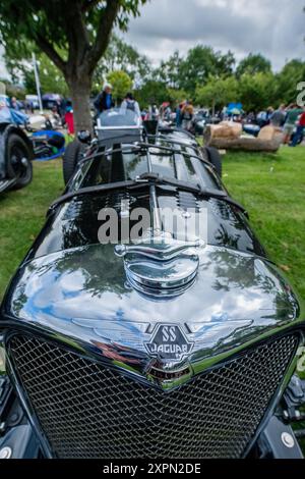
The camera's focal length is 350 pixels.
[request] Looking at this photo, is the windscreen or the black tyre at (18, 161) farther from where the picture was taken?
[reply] The black tyre is further.
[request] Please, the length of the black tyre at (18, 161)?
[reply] I make the black tyre at (18, 161) about 0.75 meters.
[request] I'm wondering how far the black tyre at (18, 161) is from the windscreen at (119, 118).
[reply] I get 1.81 meters.
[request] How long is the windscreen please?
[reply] 0.47 meters, roughly.
